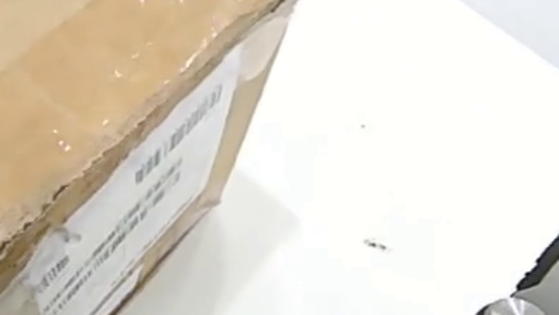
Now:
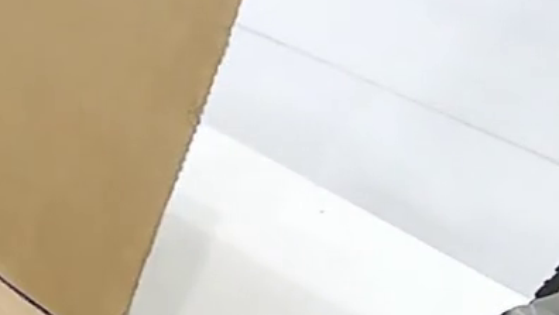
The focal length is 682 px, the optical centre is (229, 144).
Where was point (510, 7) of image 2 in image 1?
out of view
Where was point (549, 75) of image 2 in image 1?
out of view
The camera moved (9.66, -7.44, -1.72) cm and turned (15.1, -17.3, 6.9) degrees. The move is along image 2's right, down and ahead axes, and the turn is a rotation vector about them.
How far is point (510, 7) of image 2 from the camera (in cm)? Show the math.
Same point in image 1: out of view, so can't triangulate
Depth by eye ≈ 141.2 cm
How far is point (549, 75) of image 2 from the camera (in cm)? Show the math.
Same point in image 1: out of view, so can't triangulate
Depth by eye ≈ 127.8 cm
